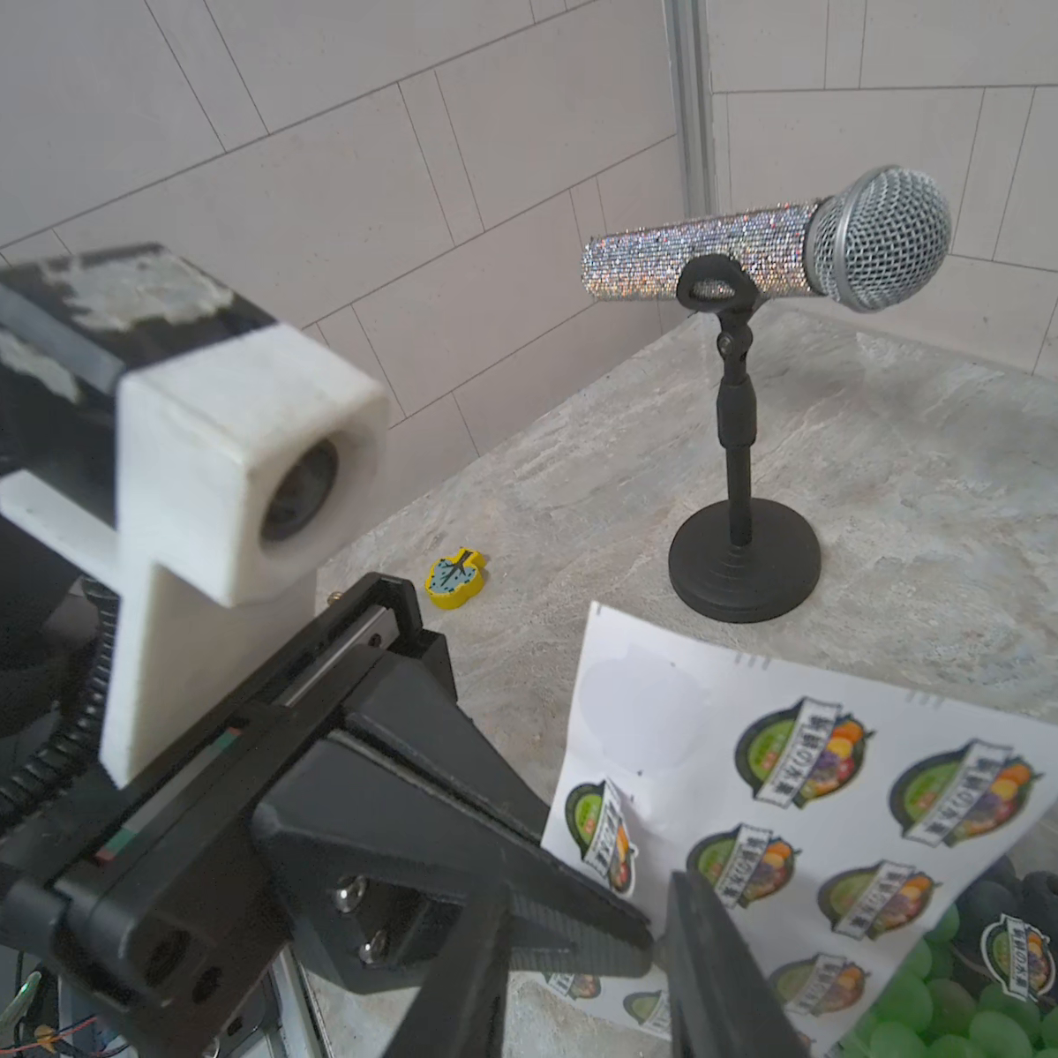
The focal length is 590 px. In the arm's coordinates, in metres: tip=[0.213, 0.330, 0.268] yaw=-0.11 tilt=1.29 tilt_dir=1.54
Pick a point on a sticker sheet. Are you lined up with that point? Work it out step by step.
Sticker sheet: pixel (680, 716)
Going straight down, the gripper lands at: (623, 957)
Gap right in the picture: about 0.018 m
Gap up in the picture: about 0.020 m
Picture right, in the arm's axes = (cos(yaw), sin(yaw)) = (cos(-0.11), sin(-0.11)) = (0.994, -0.110)
Picture up, in the arm's axes = (-sin(yaw), cos(yaw)) = (0.110, 0.994)
Move = gap right * picture right + gap up * picture up = 0.018 * (0.994, -0.110) + 0.020 * (0.110, 0.994) = (0.020, 0.018) m
New position = tip + move = (0.213, 0.330) + (0.020, 0.018) = (0.233, 0.348) m
Length of the move = sqrt(0.020^2 + 0.018^2) = 0.027 m
Lined up (within 0.02 m)? 0.027 >= 0.02, so no
